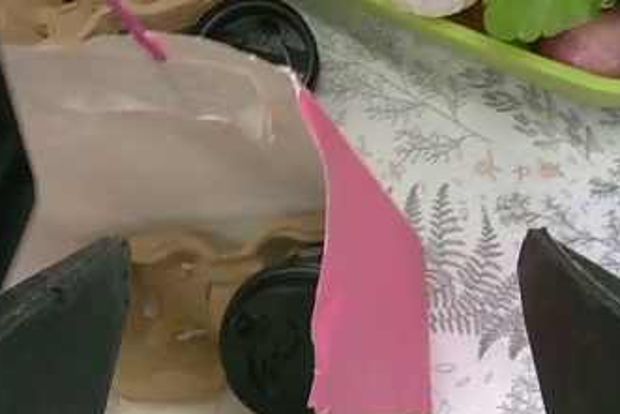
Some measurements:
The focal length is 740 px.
Q: Find a black lid. Give the pixel, then the depth in m. Not visible? Then just say skip.
A: (272, 338), 0.358m
Q: Where in the image can you see a brown cardboard carrier? Not visible? Then just say skip.
A: (160, 310)
Q: Where in the image can you see an open pink paper bag? Not visible? Then just say skip.
A: (369, 263)
